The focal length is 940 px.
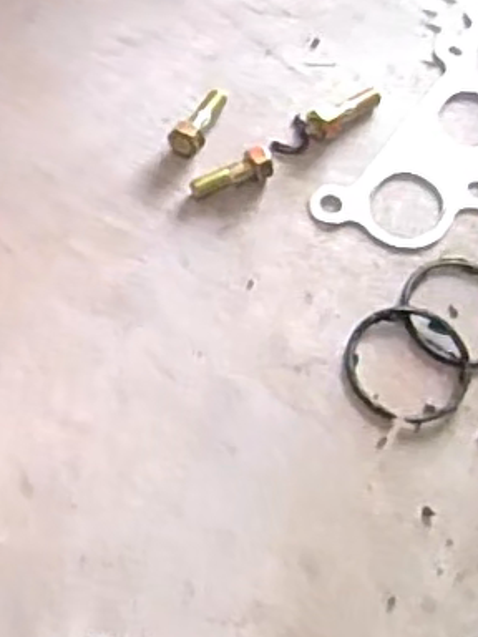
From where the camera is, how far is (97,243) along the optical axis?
50.2cm

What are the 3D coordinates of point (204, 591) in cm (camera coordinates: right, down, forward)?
(-1.5, 11.8, 42.9)

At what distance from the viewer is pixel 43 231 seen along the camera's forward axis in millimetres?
503

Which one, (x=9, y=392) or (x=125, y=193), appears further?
(x=125, y=193)

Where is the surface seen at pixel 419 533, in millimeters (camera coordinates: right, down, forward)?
(81, 96, 447)

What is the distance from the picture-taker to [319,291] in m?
0.500

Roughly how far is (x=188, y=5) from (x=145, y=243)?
0.184 m

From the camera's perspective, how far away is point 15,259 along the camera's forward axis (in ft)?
1.623

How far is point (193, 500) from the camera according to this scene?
17.42 inches

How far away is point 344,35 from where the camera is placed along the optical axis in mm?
585

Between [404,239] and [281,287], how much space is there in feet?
0.245

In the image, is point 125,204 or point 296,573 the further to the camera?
point 125,204

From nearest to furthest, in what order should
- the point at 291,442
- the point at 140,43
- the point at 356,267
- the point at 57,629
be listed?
the point at 57,629 < the point at 291,442 < the point at 356,267 < the point at 140,43

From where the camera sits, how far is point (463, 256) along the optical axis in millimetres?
514

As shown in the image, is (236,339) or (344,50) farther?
(344,50)

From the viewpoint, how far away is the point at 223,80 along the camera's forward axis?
22.06 inches

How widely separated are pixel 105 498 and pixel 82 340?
0.079 metres

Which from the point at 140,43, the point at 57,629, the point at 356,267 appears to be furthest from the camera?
the point at 140,43

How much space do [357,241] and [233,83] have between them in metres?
0.128

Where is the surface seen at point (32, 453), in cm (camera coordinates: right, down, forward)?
(-9.7, 6.3, 44.6)

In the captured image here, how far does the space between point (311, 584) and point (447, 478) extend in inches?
3.24

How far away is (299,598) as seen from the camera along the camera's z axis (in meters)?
0.430

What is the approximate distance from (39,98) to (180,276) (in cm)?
14.8
